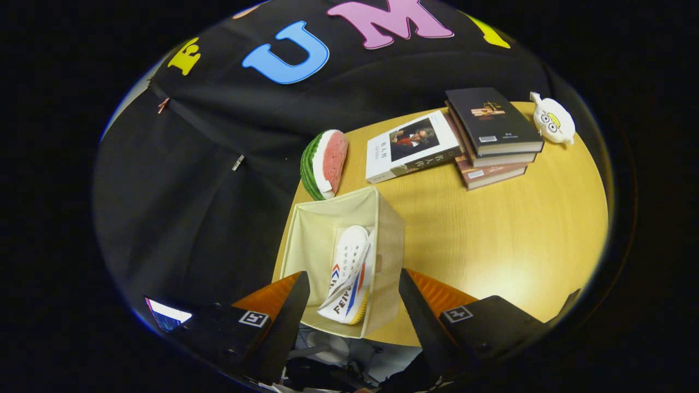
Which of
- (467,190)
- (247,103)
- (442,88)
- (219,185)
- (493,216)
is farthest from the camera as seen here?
(219,185)

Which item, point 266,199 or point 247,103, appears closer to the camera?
point 247,103

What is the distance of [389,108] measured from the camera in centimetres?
66.8

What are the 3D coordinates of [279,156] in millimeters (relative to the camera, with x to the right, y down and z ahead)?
(-453, -324, 980)

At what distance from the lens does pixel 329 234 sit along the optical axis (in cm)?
44.7

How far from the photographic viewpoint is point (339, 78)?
54.4cm

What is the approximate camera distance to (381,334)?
29.9cm

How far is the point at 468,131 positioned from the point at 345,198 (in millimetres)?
304

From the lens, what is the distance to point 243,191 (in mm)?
894

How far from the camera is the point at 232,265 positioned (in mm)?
719

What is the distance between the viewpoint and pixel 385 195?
48.4 cm

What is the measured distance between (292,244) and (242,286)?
72.0cm

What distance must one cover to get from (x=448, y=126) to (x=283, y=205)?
104.0 cm

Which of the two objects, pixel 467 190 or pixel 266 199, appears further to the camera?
pixel 266 199

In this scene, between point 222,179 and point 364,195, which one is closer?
point 364,195

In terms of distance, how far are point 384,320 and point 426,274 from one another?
14.3cm

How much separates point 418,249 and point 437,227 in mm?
69

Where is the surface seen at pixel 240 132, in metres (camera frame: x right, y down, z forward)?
(-0.642, -0.459, 0.779)

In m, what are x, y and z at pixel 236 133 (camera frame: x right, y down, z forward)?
(-0.674, -0.457, 0.777)

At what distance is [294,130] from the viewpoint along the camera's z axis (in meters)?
0.810

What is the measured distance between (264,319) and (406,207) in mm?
409

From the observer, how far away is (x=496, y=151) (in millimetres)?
259

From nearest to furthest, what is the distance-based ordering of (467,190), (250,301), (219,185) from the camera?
(250,301)
(467,190)
(219,185)
